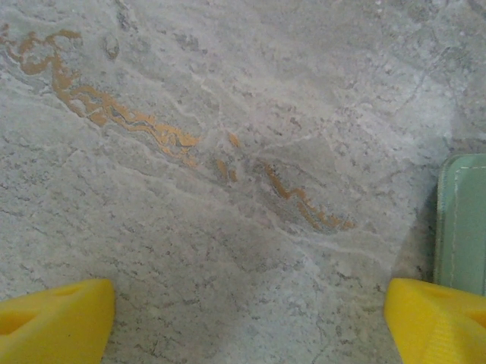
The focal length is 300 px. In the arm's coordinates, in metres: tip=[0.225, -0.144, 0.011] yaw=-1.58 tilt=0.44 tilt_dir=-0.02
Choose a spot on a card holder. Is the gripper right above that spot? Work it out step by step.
Card holder: at (463, 219)
Where the gripper would land: (250, 293)
Offset right in the image ≈ 0.059 m
Offset up in the image ≈ 0.025 m
Image right, in the arm's axes = (cos(yaw), sin(yaw)) = (cos(-1.58), sin(-1.58)) = (-0.009, -1.000)
Image up, in the arm's axes = (-sin(yaw), cos(yaw)) = (1.000, -0.009)
Move = offset right * image right + offset up * image up = 0.059 * (-0.009, -1.000) + 0.025 * (1.000, -0.009) = (0.024, -0.059) m
New position = tip + move = (0.225, -0.144) + (0.024, -0.059) = (0.249, -0.203) m
Length of the move = sqrt(0.024^2 + (-0.059)^2) = 0.064 m
Lined up (within 0.02 m)? 0.064 >= 0.02, so no
